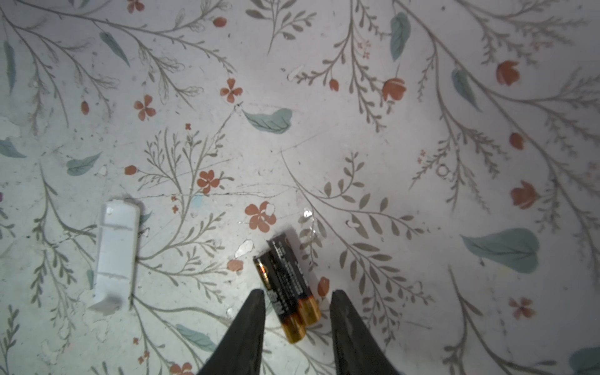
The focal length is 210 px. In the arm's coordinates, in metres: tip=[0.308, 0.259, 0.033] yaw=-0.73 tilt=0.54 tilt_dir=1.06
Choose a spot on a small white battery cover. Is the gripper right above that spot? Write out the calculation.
Small white battery cover: at (119, 214)
Going straight down, the gripper lands at: (298, 291)
Offset right in the picture ≈ -0.104 m
Offset up in the picture ≈ 0.036 m
Picture right, in the arm's axes = (cos(yaw), sin(yaw)) = (cos(-0.73), sin(-0.73)) = (0.745, -0.667)
Picture up, in the arm's axes = (-sin(yaw), cos(yaw)) = (0.667, 0.745)
Move = offset right * picture right + offset up * picture up = -0.104 * (0.745, -0.667) + 0.036 * (0.667, 0.745) = (-0.053, 0.096) m
Goal = tip + move = (0.308, 0.259) + (-0.053, 0.096) = (0.255, 0.355) m
Length of the move = sqrt((-0.053)^2 + 0.096^2) = 0.110 m
Lined up (within 0.02 m)? 0.110 >= 0.02, so no
